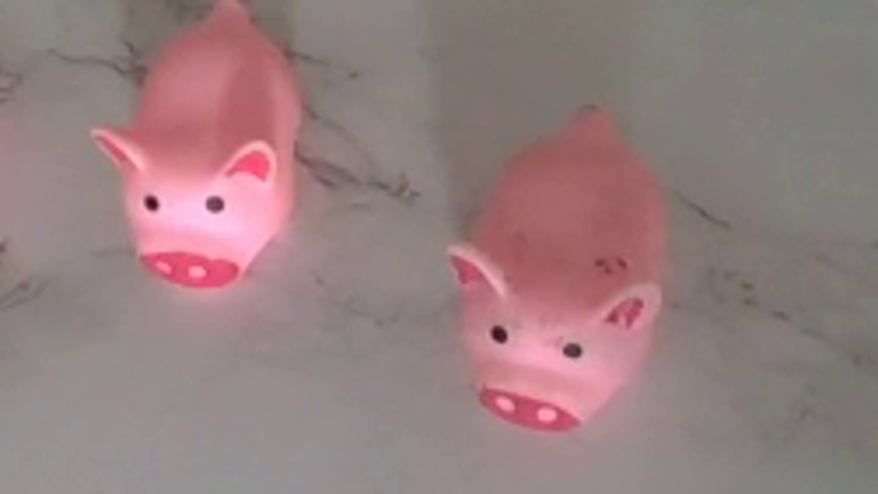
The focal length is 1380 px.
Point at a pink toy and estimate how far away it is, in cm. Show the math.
Location: (557, 271)
Edge pixels: (557, 134), (557, 429)
Span in pixels = 429 − 134 = 295 px
Real span ≈ 4.7 cm
Distance from the camera = focal length × real span ÷ span in pixels = 1380 × 4.7 ÷ 295 = 22.0 cm
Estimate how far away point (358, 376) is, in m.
0.237
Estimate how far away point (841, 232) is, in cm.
23.0
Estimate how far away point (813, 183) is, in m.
0.235
